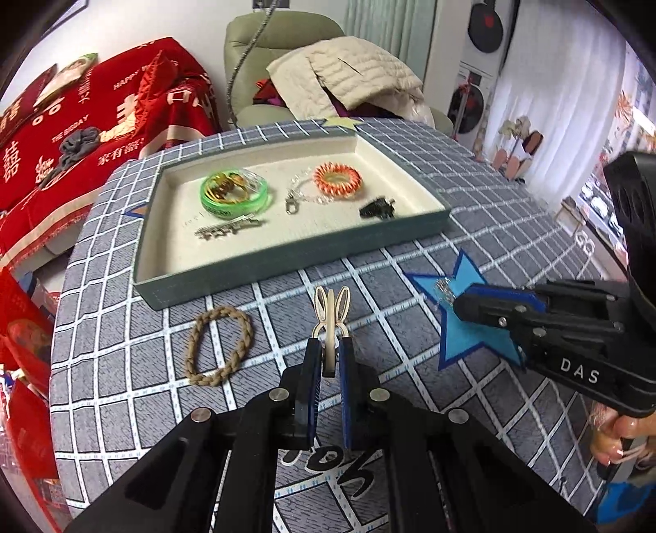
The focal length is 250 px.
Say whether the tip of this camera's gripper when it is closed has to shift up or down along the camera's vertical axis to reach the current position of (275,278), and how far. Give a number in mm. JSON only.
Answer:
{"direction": "up", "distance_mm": 37}

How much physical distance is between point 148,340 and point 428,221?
26.4 cm

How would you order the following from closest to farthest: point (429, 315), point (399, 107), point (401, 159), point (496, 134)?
point (429, 315) < point (401, 159) < point (399, 107) < point (496, 134)

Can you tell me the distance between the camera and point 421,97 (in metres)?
0.786

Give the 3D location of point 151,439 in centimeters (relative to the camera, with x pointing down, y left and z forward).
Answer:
(10.4, 11.7, 10.9)

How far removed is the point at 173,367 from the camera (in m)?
0.144

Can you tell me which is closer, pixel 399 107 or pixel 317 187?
pixel 317 187

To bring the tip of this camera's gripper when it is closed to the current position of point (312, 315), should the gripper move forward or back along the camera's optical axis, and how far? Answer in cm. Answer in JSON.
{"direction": "forward", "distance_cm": 5.1}

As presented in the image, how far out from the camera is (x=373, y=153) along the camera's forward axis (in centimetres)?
32.1

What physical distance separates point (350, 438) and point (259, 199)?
0.234 m

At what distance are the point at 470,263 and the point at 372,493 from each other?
0.723 ft

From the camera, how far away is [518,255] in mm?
248

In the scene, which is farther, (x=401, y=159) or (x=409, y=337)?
(x=401, y=159)

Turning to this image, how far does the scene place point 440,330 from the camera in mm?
180

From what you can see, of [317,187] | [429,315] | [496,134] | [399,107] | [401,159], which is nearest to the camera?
[429,315]

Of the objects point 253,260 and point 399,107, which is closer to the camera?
point 253,260

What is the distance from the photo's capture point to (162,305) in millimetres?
167

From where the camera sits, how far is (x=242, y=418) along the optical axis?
0.216ft

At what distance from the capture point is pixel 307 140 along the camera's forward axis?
0.320 metres

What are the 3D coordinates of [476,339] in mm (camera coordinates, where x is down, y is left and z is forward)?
(48, -117, 176)

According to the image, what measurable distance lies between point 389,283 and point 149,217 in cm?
23.6

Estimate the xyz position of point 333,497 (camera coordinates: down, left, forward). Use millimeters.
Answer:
(123, -1, 105)

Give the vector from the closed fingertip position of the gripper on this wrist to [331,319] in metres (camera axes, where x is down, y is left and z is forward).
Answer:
(-0.014, -0.001, 0.007)

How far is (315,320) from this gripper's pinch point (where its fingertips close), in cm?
5.0

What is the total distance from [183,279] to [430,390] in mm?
188

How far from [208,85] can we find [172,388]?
62.93 inches

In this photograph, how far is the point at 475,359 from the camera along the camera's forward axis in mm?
165
